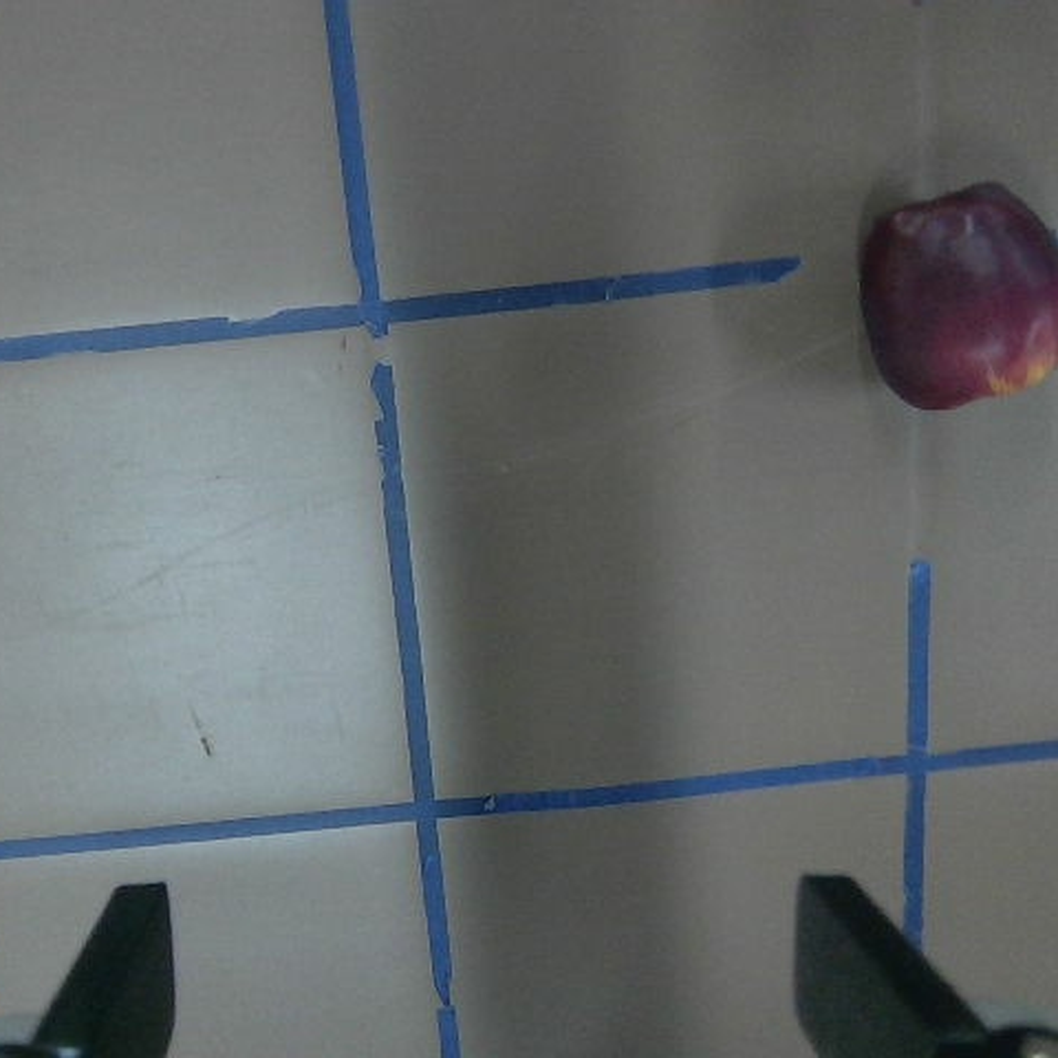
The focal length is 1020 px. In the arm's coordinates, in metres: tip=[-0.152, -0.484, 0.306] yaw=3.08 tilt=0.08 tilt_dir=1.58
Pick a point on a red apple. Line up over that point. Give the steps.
Red apple: pixel (968, 281)
Spot straight below the gripper: (425, 528)
Gap right in the picture ≈ 0.205 m
Gap up in the picture ≈ 0.102 m
Picture right, in the arm's axes = (cos(yaw), sin(yaw)) = (cos(3.08), sin(3.08)) = (-0.998, 0.062)
Picture up, in the arm's axes = (-sin(yaw), cos(yaw)) = (-0.062, -0.998)
Move = gap right · picture right + gap up · picture up = 0.205 · (-0.998, 0.062) + 0.102 · (-0.062, -0.998) = (-0.211, -0.089) m
New position = tip + move = (-0.152, -0.484) + (-0.211, -0.089) = (-0.363, -0.573) m
Distance to move = √((-0.211)² + (-0.089)²) = 0.229 m
Lined up already (within 0.02 m)? 0.229 ≥ 0.02, so no
